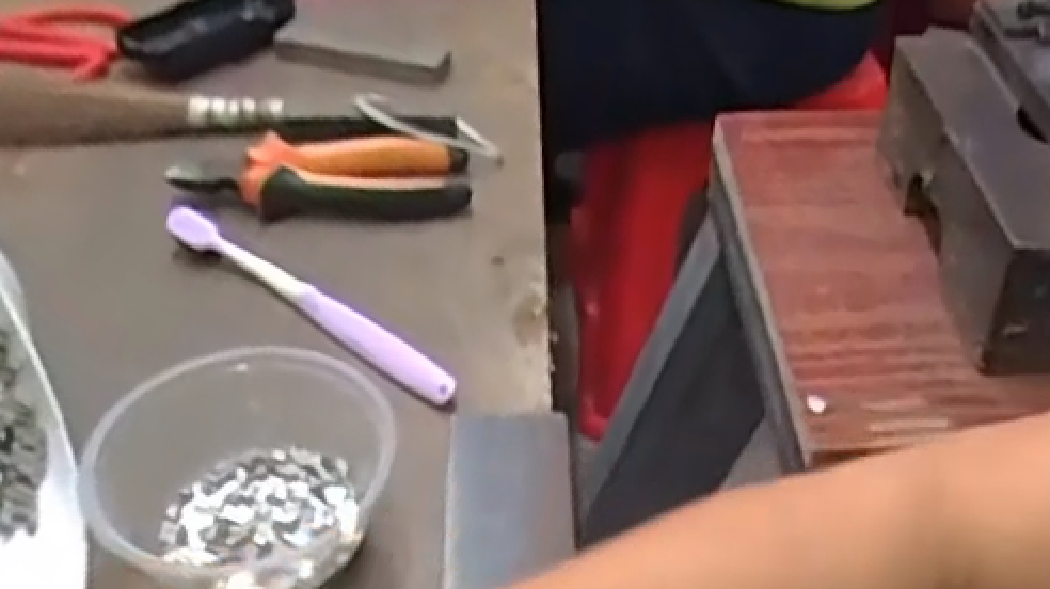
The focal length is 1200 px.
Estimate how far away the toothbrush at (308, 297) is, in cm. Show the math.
Opposite edges: (167, 212), (454, 398)
True size across the view ~ 16.0 cm
Apparent size = sqrt((454 - 167)**2 + (398 - 212)**2) = 342 px
Distance = focal length * true size / apparent size = 1200 * 16.0 / 342 = 56.1 cm
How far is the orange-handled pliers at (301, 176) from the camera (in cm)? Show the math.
Opposite edges: (165, 178), (469, 178)
True size across the view ~ 16.0 cm
Apparent size = 469 - 165 = 304 px
Distance = focal length * true size / apparent size = 1200 * 16.0 / 304 = 63.2 cm
